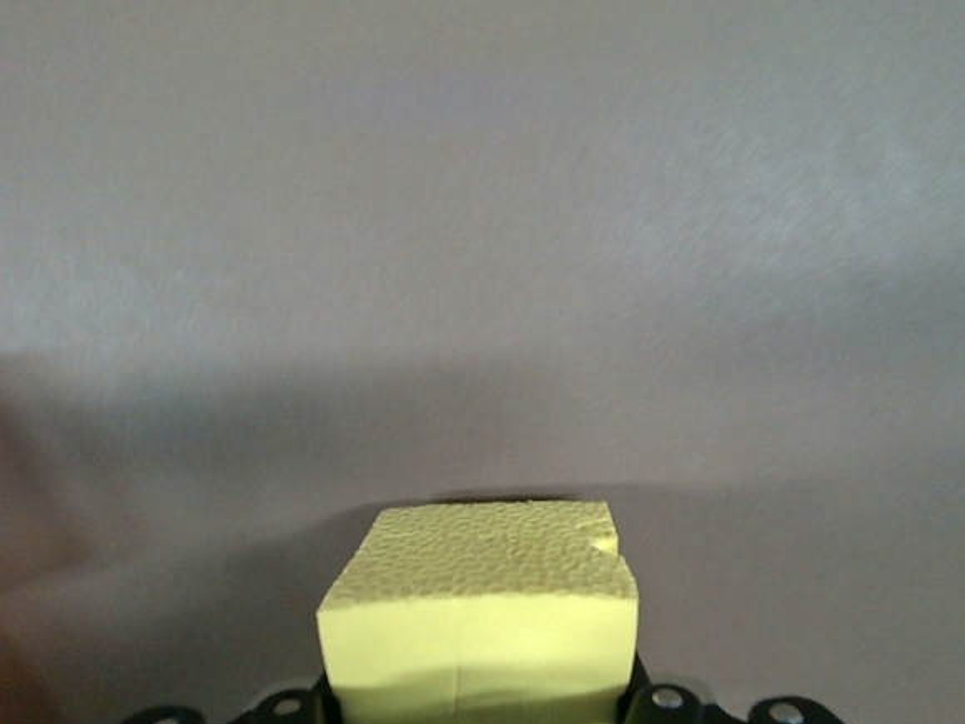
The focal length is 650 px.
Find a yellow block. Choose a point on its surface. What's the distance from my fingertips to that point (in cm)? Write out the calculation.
Where the fingertips would meet: pixel (493, 636), depth ≈ 16.4 cm
Yellow block: pixel (478, 623), depth ≈ 11.4 cm
Ahead = object depth − fingertip depth = 11.4 − 16.4 = -5.0 cm
Right of the fingertips ≈ 0.1 cm
Down from the fingertips ≈ -2.0 cm
Total distance = √(ahead² + right² + down²) = √((-5.0)² + 0.1² + (-2.0)²) = 5.4 cm
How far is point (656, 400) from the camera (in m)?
0.188
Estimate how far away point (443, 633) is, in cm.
11.4
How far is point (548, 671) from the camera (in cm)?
11.6
